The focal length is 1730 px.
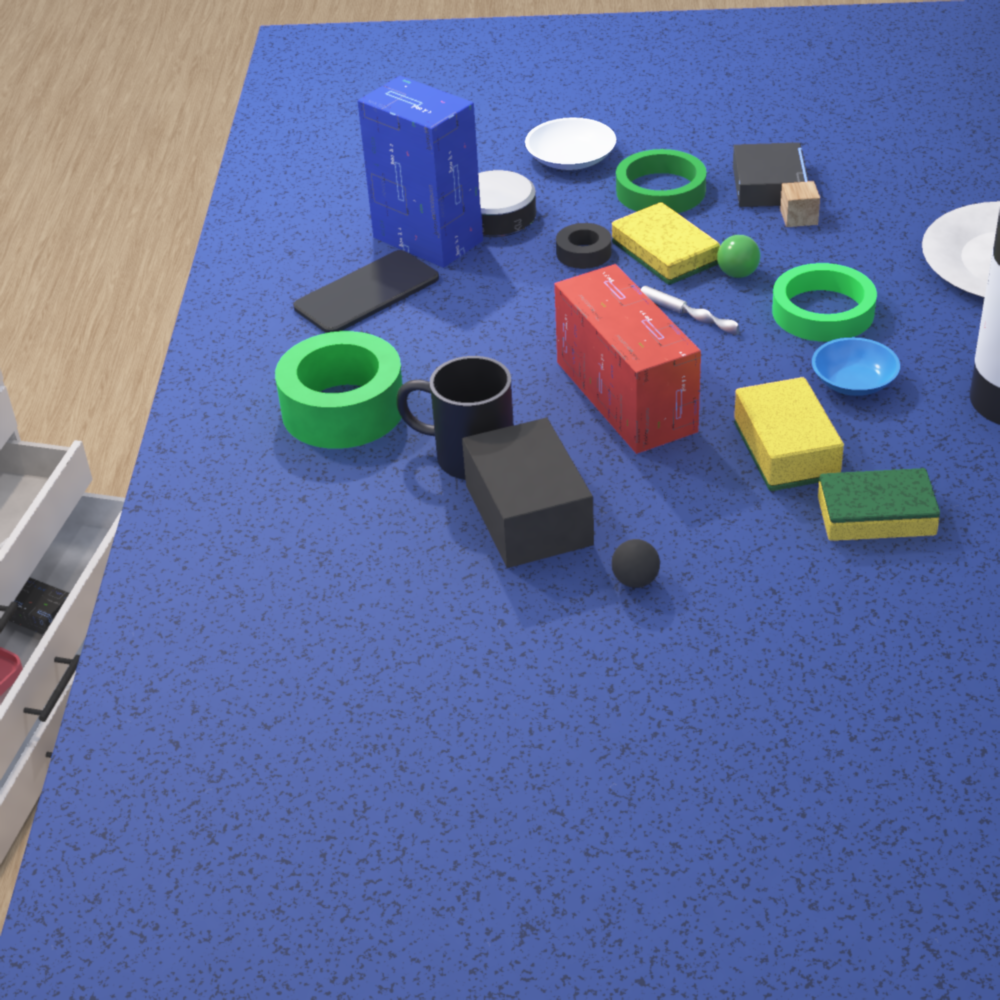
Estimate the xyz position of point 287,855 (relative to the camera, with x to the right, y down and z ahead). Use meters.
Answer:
(-0.151, 0.253, 1.230)

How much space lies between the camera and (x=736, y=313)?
1699 millimetres

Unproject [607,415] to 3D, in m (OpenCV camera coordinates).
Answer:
(0.098, -0.077, 1.577)

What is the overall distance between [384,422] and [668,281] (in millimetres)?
352

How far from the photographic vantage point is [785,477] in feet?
4.885

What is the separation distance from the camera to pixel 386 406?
5.141ft

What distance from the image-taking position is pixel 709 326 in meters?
1.685

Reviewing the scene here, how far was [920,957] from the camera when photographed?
114.1 cm

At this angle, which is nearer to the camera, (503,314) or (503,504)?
(503,504)

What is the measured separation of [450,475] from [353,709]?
0.282 metres

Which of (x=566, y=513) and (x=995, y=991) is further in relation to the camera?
(x=566, y=513)

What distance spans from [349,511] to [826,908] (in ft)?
1.815

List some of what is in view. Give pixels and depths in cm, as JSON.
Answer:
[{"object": "block", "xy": [800, 204], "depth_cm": 179.2}]

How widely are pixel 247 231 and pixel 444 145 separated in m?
0.272

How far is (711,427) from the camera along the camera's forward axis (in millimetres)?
1567

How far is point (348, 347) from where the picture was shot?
1.614 meters

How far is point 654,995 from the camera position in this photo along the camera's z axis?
112.9 centimetres

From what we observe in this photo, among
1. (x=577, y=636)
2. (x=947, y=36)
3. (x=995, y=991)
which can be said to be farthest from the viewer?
(x=947, y=36)
